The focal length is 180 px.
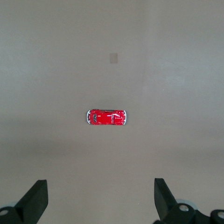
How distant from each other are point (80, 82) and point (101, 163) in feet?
0.85

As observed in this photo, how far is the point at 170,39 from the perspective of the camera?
1.756ft

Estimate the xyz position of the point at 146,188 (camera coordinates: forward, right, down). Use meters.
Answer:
(0.591, 0.115, 0.253)

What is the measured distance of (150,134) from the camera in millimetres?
569

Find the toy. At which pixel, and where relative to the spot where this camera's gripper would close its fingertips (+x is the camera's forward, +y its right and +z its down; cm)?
(106, 117), offset (36.1, -0.5, -4.7)

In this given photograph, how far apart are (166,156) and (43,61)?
47.5 centimetres

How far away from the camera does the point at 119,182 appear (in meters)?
0.58

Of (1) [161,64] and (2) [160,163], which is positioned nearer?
(1) [161,64]

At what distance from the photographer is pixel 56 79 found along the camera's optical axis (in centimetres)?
53.5

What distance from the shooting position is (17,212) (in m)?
0.11

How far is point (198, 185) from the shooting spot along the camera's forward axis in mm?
598

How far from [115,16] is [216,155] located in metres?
0.54

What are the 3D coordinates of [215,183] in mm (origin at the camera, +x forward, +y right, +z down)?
(600, 349, 240)

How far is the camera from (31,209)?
120 mm

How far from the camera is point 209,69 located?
1.811 ft

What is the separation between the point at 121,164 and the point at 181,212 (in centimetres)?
49.1

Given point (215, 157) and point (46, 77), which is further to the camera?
point (215, 157)
